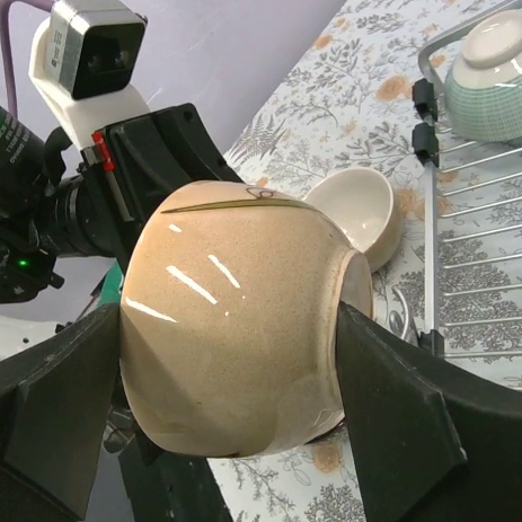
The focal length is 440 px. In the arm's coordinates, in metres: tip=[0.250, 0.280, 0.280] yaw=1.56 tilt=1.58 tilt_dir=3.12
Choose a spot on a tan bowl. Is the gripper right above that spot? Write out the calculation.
Tan bowl: at (240, 274)
Spot straight below the gripper: (488, 474)
Gap right in the image ≈ 0.017 m (as if seen from straight overhead; perspective puts the point's pixel left of the landing spot)
Gap up in the image ≈ -0.001 m
Image right, in the arm's axes = (cos(yaw), sin(yaw)) = (cos(1.56), sin(1.56)) = (0.011, 1.000)
Image up, in the arm's axes = (-sin(yaw), cos(yaw)) = (-1.000, 0.011)
Move = gap right · image right + gap up · image up = 0.017 · (0.011, 1.000) + (-0.001) · (-1.000, 0.011) = (0.001, 0.017) m
Goal = tip + move = (0.250, 0.280) + (0.001, 0.017) = (0.251, 0.297) m
Distance to move = √(0.001² + 0.017²) = 0.017 m
Lined up (within 0.02 m)? 0.017 < 0.02, so yes
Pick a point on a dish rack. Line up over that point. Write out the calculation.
Dish rack: at (509, 206)
Spot straight below the gripper: (488, 474)
Gap right in the image ≈ 0.089 m
Gap up in the image ≈ 0.195 m
Image right, in the arm's axes = (cos(yaw), sin(yaw)) = (cos(1.56), sin(1.56)) = (0.011, 1.000)
Image up, in the arm's axes = (-sin(yaw), cos(yaw)) = (-1.000, 0.011)
Move = gap right · image right + gap up · image up = 0.089 · (0.011, 1.000) + 0.195 · (-1.000, 0.011) = (-0.194, 0.091) m
Goal = tip + move = (0.250, 0.280) + (-0.194, 0.091) = (0.056, 0.371) m
Distance to move = √((-0.194)² + 0.091²) = 0.214 m
Lined up to begin with (within 0.02 m)? 0.214 ≥ 0.02, so no
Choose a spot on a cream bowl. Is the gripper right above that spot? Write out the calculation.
Cream bowl: at (356, 196)
Spot straight below the gripper: (488, 474)
Gap right in the image ≈ -0.025 m
Gap up in the image ≈ 0.265 m
Image right, in the arm's axes = (cos(yaw), sin(yaw)) = (cos(1.56), sin(1.56)) = (0.011, 1.000)
Image up, in the arm's axes = (-sin(yaw), cos(yaw)) = (-1.000, 0.011)
Move = gap right · image right + gap up · image up = -0.025 · (0.011, 1.000) + 0.265 · (-1.000, 0.011) = (-0.265, -0.022) m
Goal = tip + move = (0.250, 0.280) + (-0.265, -0.022) = (-0.015, 0.258) m
Distance to move = √((-0.265)² + (-0.022)²) = 0.266 m
Lined up (within 0.02 m)? 0.266 ≥ 0.02, so no
